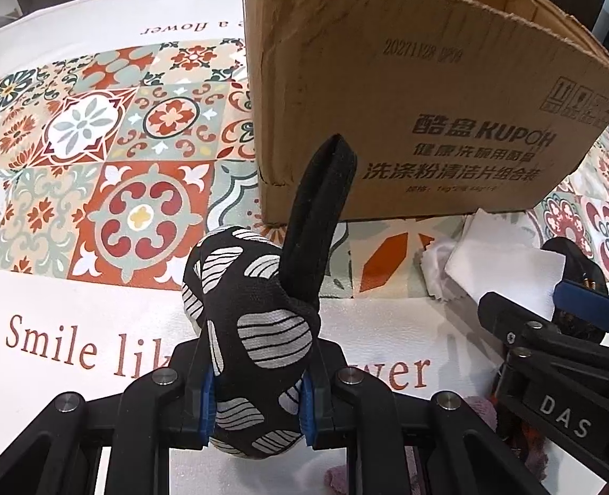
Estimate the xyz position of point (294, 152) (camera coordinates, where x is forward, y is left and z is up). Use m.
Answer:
(0.141, 0.004, 0.042)

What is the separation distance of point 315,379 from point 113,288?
6.06 inches

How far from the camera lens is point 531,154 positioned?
0.159m

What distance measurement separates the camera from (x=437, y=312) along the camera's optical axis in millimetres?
193

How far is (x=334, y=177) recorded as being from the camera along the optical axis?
68 millimetres

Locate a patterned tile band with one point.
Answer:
[74,168]

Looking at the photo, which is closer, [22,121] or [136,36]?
[22,121]

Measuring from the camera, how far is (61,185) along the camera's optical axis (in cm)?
20.5

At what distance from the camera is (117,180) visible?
0.696 ft

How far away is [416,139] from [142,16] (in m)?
0.447

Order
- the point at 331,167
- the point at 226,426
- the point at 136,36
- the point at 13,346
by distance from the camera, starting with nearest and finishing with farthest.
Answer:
the point at 331,167 < the point at 226,426 < the point at 13,346 < the point at 136,36

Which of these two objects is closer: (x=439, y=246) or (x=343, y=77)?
(x=343, y=77)

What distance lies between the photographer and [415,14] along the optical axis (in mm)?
83

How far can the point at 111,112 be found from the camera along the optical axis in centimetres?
24.5

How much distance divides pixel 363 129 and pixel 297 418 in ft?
0.374

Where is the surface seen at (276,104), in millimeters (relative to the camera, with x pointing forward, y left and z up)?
(116, 9, 54)

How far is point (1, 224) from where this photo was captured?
183 mm

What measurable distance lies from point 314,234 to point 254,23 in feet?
0.273
